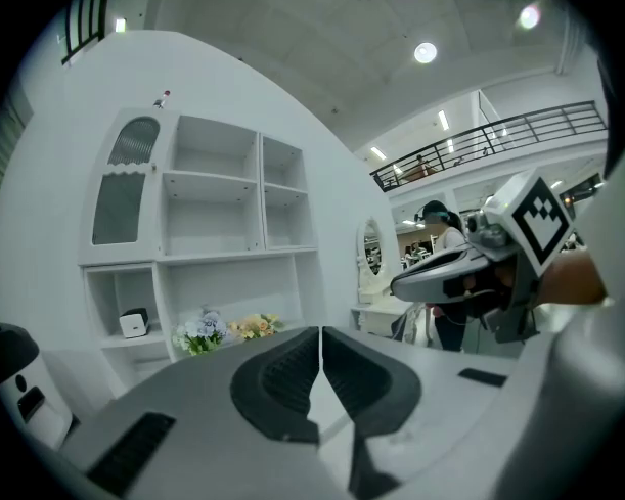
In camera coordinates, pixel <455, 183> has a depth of 262 centimeters.
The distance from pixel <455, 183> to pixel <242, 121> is 429 centimeters.
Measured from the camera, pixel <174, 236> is 59 centimeters away.
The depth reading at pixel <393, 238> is 210 centimeters.
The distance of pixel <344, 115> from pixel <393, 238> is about 470 centimeters.
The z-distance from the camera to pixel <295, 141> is 114 centimeters.
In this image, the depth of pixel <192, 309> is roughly 61 centimeters.
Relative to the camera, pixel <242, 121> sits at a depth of 85 centimeters.
